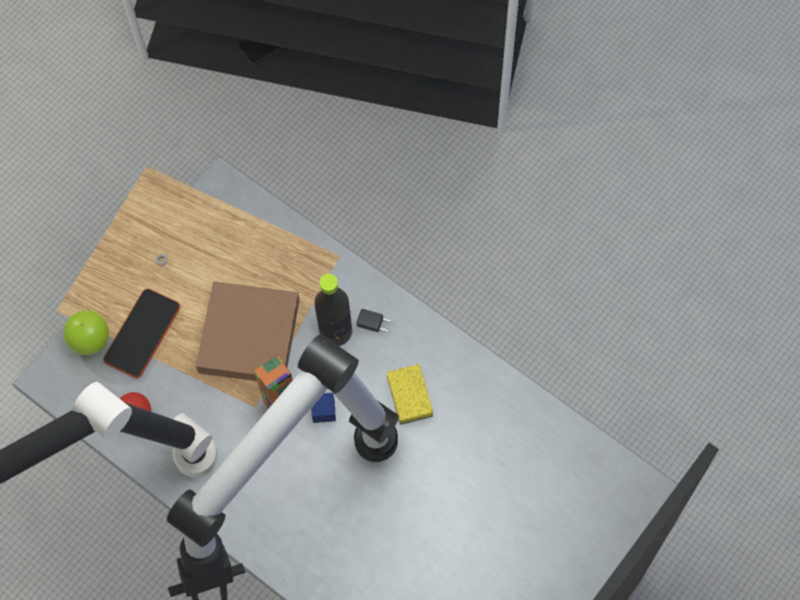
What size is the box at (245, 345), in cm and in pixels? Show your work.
True span: about 17.0 cm
Edges: (239, 378), (256, 287)
Apparent span = sqrt((256 - 239)^2 + (378 - 287)^2) = 93 px
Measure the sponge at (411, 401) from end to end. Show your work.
True span: about 9.7 cm
Edges: (402, 368), (417, 420)
Apparent span = sqrt((417 - 402)^2 + (420 - 368)^2) = 54 px
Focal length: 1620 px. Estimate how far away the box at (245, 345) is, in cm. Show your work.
Depth = focal length * true span / apparent span = 1620 * 17.0 / 93 = 296.1 cm
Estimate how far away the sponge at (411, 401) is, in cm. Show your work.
Depth = focal length * true span / apparent span = 1620 * 9.7 / 54 = 291.0 cm
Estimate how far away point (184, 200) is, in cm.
301.0
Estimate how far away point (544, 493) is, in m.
2.79
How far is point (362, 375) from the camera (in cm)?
287.9
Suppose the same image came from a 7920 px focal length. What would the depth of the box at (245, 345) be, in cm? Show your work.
Depth = focal length * true span / apparent span = 7920 * 17.0 / 93 = 1447.7 cm
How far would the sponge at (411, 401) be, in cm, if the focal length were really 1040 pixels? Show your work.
Depth = focal length * true span / apparent span = 1040 * 9.7 / 54 = 186.8 cm
